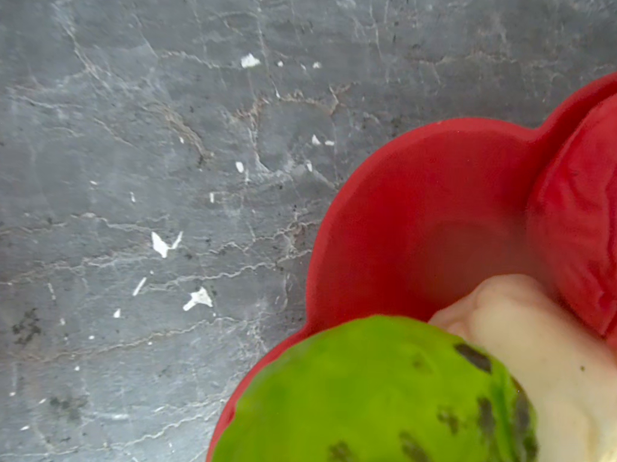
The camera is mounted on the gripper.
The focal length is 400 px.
Which is nearer in depth, pixel 403,248 or pixel 415,67?
pixel 403,248

Report the depth value at pixel 260,391. [centimeters] No need to be exact.
roughly 7 cm

Does the camera see pixel 312,436 from a shorter distance than pixel 201,3?
yes

How far is pixel 551,18 from me, looking through this camera? [centimeters] No need to be exact.
roughly 17 cm

I need to know: is pixel 228,388 over 40 cm from the camera?
no

